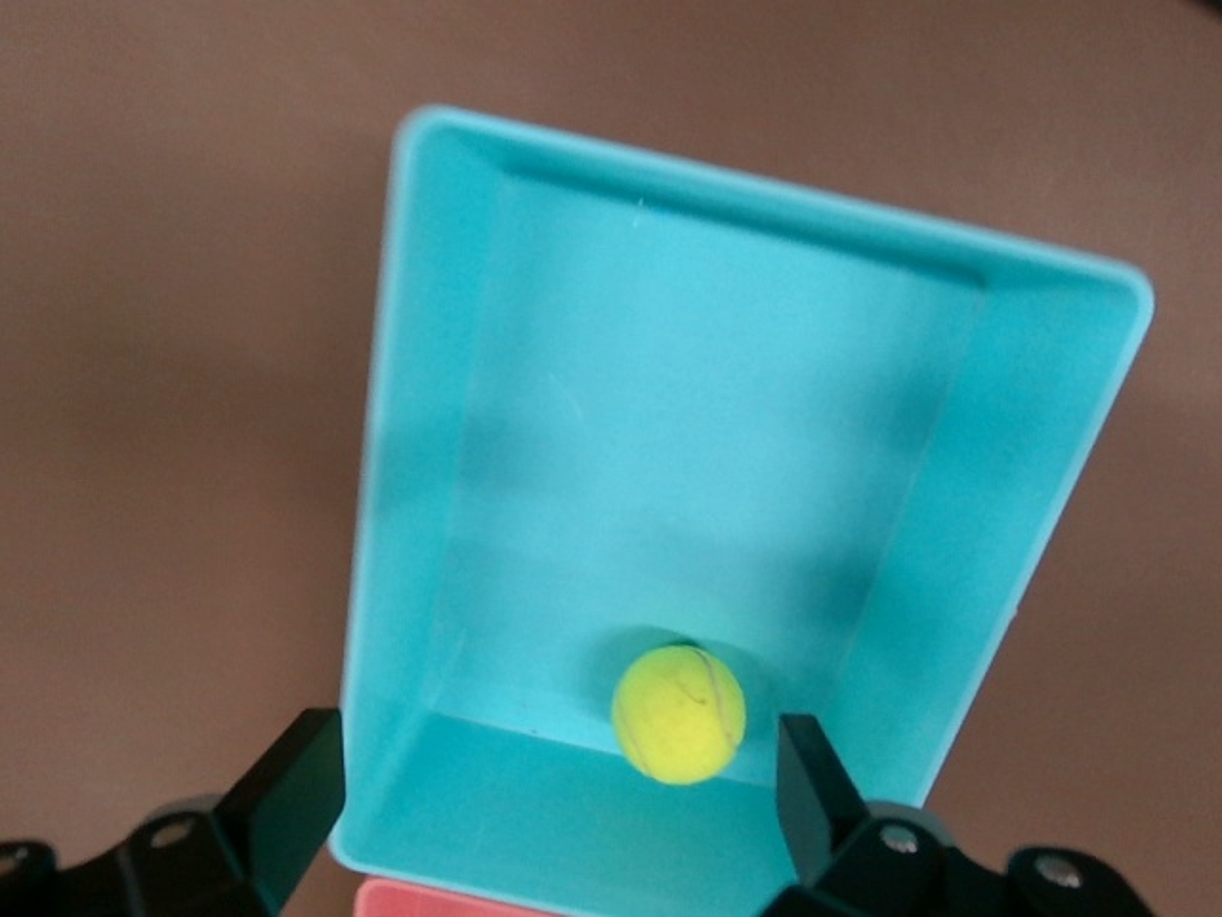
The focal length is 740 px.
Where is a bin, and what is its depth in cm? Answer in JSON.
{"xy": [442, 383], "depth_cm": 31.3}
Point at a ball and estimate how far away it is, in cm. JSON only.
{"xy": [678, 713], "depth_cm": 33.2}
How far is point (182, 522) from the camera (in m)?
0.375
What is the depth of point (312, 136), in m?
0.305
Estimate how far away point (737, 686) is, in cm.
35.6
